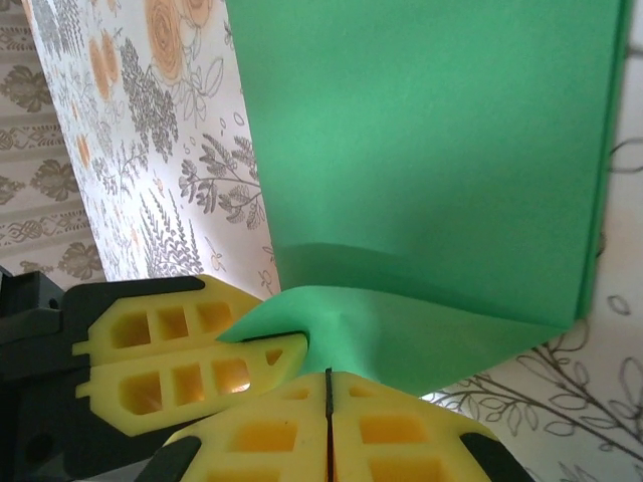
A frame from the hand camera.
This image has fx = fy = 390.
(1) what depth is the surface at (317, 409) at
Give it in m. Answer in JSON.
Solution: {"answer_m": 0.071}
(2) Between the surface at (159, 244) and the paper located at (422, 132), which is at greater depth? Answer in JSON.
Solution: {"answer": "surface at (159, 244)"}
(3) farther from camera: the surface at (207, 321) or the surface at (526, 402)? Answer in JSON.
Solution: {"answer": "surface at (207, 321)"}
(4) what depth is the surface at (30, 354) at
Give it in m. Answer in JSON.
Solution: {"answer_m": 0.098}
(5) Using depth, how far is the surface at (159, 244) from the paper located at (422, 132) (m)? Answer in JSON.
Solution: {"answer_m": 0.240}
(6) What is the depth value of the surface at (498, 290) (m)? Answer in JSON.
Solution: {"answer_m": 0.072}
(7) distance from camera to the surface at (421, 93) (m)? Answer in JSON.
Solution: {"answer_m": 0.074}
